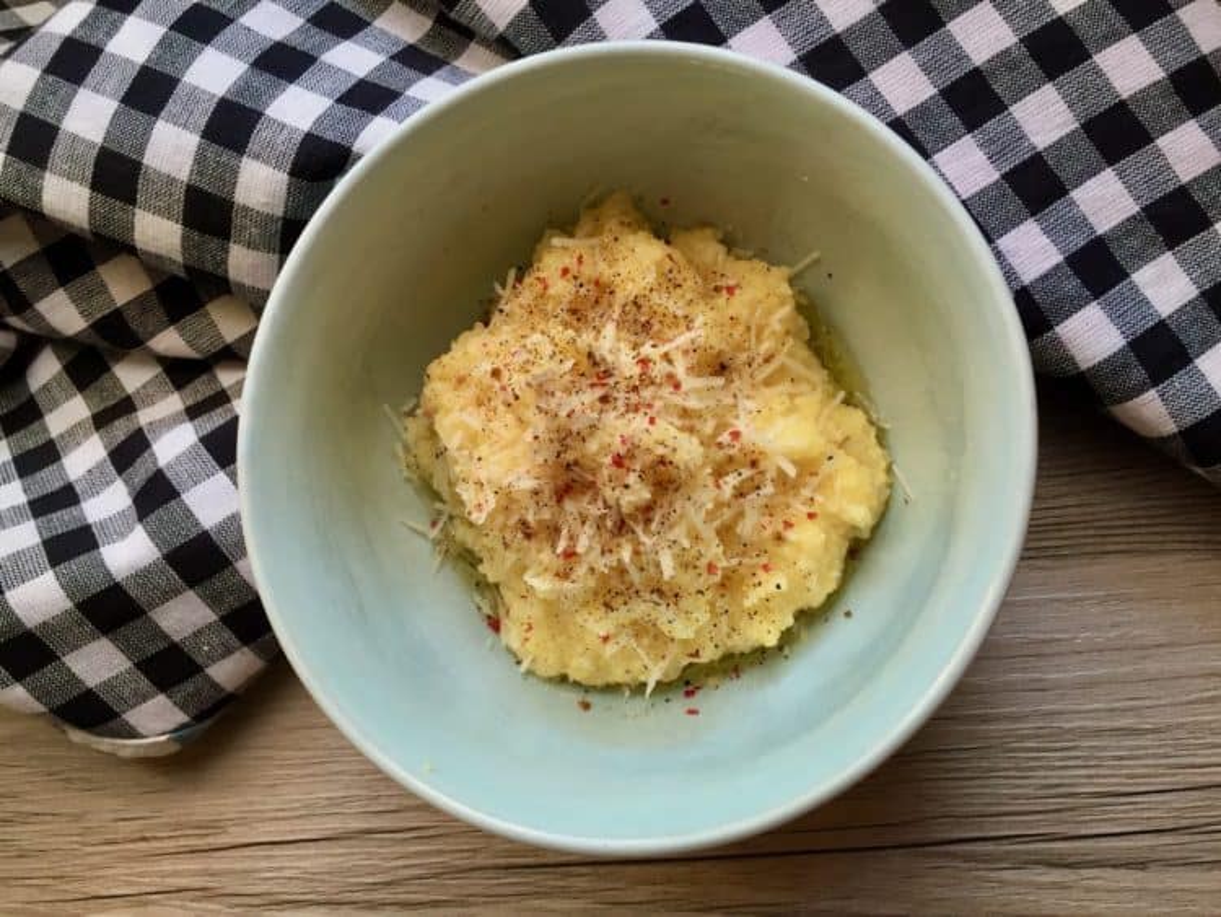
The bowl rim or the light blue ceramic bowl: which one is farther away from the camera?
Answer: The light blue ceramic bowl is more distant.
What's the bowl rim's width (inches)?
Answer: Something like 6.1 inches.
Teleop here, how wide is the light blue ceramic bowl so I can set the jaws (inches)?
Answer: Maybe 6.3 inches.
